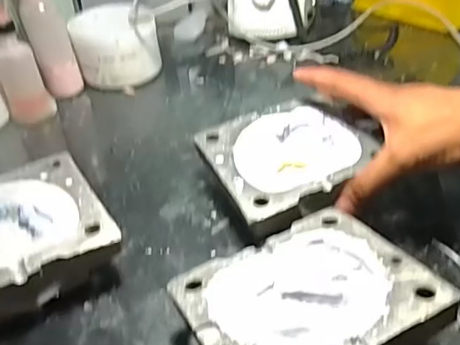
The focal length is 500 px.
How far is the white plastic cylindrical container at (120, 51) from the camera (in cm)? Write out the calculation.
Edge pixels: (72, 45), (159, 45)
Real size ≈ 9.8 cm
Apparent size = 159 - 72 = 87 px
Distance = focal length * real size / apparent size = 500 * 9.8 / 87 = 56.3 cm
